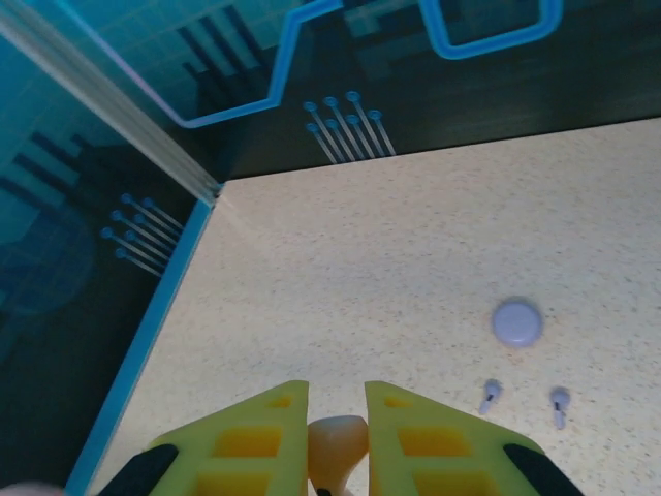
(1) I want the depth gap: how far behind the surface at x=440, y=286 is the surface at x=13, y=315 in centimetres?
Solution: 8.2 centimetres
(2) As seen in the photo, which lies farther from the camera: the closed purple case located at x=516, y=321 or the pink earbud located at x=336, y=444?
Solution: The closed purple case
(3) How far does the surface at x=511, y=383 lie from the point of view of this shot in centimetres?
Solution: 41.1 centimetres
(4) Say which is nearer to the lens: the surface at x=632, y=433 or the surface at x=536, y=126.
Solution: The surface at x=632, y=433
